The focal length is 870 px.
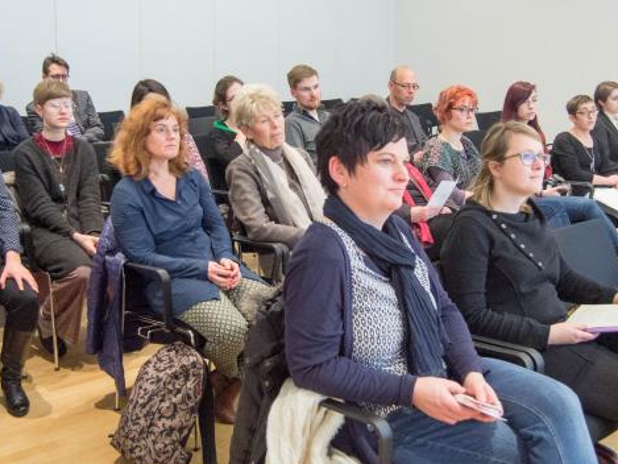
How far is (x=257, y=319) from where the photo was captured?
202 cm

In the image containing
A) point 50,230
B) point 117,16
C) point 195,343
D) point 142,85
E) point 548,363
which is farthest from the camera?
point 117,16

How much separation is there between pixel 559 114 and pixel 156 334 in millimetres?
6963

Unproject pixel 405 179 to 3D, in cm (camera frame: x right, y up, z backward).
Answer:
(23, 12, -206)

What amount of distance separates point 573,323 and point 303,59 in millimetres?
7387

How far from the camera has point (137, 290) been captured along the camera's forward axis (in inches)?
133

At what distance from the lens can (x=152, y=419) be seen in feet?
10.0

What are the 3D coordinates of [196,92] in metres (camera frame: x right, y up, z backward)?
(-1.12, 1.39, -8.64)

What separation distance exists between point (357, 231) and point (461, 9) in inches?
334

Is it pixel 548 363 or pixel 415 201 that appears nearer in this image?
pixel 548 363

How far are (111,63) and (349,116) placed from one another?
248 inches

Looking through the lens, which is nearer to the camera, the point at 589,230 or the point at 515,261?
the point at 515,261

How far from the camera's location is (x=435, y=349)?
2122mm

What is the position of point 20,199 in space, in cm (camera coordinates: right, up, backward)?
(-135, 15, -407)

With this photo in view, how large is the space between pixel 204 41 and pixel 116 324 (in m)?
5.76

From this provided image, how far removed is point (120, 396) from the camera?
11.4ft

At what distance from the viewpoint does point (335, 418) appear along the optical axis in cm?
197

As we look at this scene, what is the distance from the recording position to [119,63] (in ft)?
26.2

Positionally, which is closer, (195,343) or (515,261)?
(515,261)

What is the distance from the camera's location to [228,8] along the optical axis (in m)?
8.75

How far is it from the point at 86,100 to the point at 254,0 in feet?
9.62

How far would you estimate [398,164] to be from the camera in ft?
6.74

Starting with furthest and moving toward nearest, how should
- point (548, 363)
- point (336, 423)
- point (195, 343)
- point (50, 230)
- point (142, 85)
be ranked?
point (142, 85), point (50, 230), point (195, 343), point (548, 363), point (336, 423)
